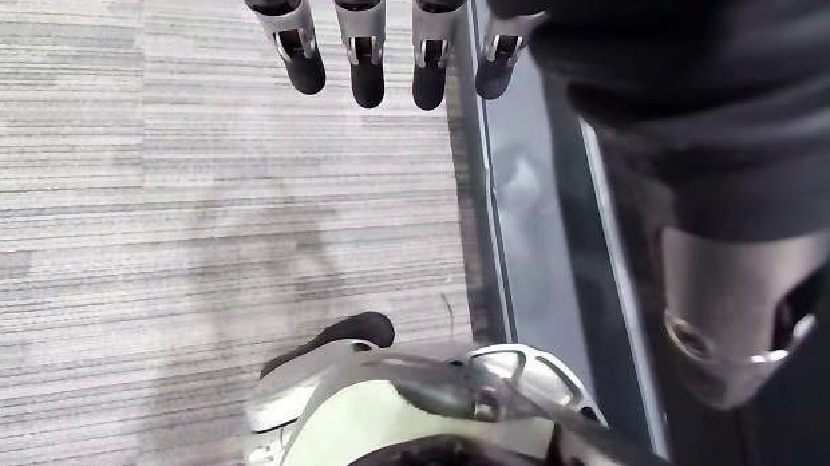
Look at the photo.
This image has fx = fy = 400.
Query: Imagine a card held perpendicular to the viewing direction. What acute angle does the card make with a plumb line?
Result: Around 74°.
